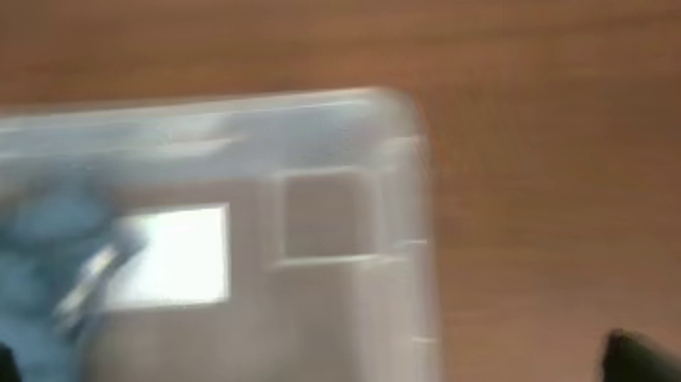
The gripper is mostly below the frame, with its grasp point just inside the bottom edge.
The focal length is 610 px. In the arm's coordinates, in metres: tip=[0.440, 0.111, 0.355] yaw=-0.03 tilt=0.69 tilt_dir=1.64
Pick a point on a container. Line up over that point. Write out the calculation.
Container: pixel (264, 352)
Going straight down, the gripper lands at: (329, 324)
Offset right in the image: about -0.048 m
Offset up in the image: about -0.019 m
Image right, in the arm's axes = (cos(yaw), sin(yaw)) = (cos(-0.03), sin(-0.03)) = (1.000, -0.030)
Image up, in the arm's axes = (-sin(yaw), cos(yaw)) = (0.030, 1.000)
Move = offset right * image right + offset up * image up = -0.048 * (1.000, -0.030) + (-0.019) * (0.030, 1.000) = (-0.049, -0.018) m
Target = tip + move = (0.440, 0.111) + (-0.049, -0.018) = (0.391, 0.093) m
Length of the move = sqrt((-0.049)^2 + (-0.018)^2) = 0.052 m
Lined up before moving (within 0.02 m)? 0.052 >= 0.02, so no
